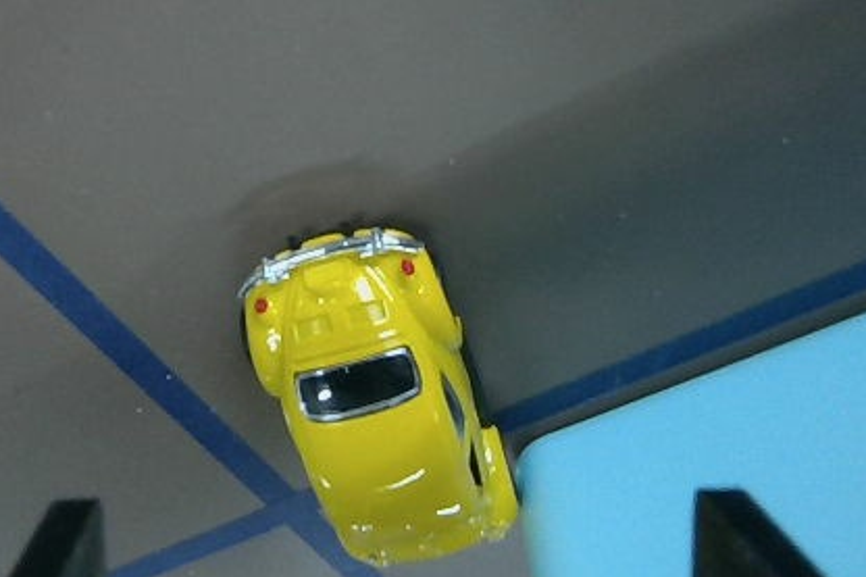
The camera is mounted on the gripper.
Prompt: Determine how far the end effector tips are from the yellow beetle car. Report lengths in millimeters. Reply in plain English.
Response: 47 mm in a straight line.

